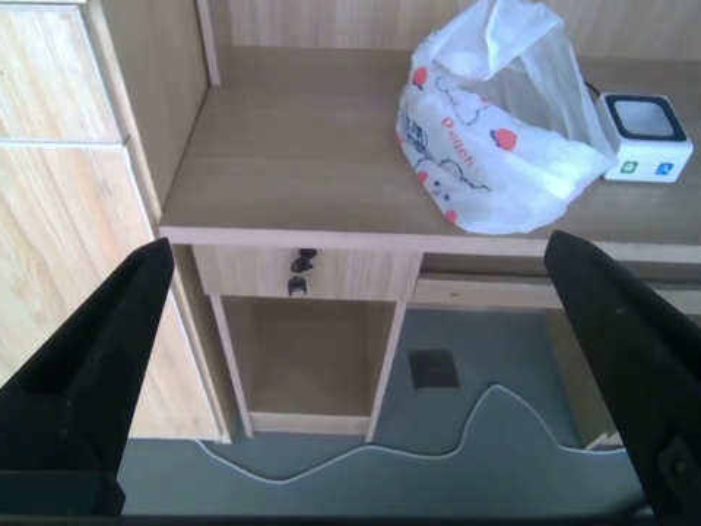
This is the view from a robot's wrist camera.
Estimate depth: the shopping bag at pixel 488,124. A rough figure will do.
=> The distance from the camera to the shopping bag at pixel 488,124 is 0.51 meters.
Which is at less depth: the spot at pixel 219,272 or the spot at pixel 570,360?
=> Comparing the spot at pixel 219,272 with the spot at pixel 570,360, the nearer to the camera is the spot at pixel 219,272.
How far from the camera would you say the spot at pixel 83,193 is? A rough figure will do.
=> The distance from the camera to the spot at pixel 83,193 is 0.47 meters.
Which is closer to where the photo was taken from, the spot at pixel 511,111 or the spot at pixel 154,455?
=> Measured from the camera, the closer of the spot at pixel 511,111 and the spot at pixel 154,455 is the spot at pixel 511,111.
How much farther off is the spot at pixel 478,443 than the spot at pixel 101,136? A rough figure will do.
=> The distance from the camera to the spot at pixel 478,443 exceeds that to the spot at pixel 101,136 by 0.59 meters.
